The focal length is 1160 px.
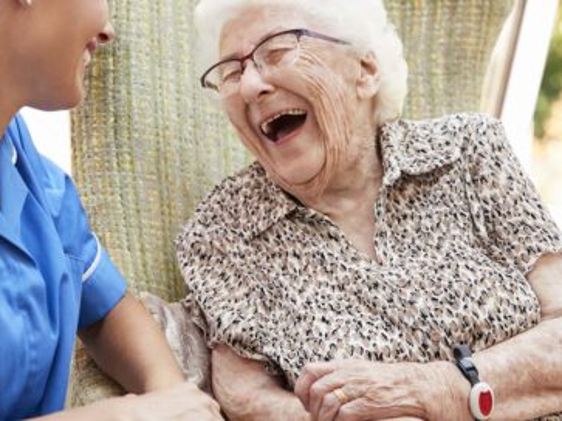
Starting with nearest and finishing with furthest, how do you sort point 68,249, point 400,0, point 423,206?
1. point 68,249
2. point 423,206
3. point 400,0

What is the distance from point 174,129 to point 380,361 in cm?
55

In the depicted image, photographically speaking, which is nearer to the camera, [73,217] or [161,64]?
[73,217]

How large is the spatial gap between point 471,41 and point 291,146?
0.64 m

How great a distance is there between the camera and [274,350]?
1.66 meters

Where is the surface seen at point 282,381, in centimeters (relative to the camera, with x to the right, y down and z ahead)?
(0, 25, 170)

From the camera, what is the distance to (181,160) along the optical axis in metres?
1.94

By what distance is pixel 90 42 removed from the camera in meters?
1.31

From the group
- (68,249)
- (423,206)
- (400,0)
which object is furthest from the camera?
(400,0)

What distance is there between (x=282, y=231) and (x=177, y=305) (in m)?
0.20

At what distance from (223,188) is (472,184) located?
15.1 inches

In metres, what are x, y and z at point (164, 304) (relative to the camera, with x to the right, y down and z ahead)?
(-0.18, 0.14, 1.77)

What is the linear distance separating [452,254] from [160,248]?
481 mm

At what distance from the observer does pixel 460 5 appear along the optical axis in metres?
2.20

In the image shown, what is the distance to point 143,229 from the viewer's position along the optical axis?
74.2 inches

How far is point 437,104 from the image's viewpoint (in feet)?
7.19

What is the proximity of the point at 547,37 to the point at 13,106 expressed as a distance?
1.51 m

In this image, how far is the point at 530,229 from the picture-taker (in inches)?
68.0

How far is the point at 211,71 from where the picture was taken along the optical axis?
6.05 feet

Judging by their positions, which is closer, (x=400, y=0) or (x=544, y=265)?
(x=544, y=265)

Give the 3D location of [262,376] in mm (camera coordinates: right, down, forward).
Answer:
(-27, 240, 1680)

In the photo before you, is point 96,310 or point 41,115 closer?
point 96,310

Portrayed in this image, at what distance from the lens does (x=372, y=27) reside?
1.82m
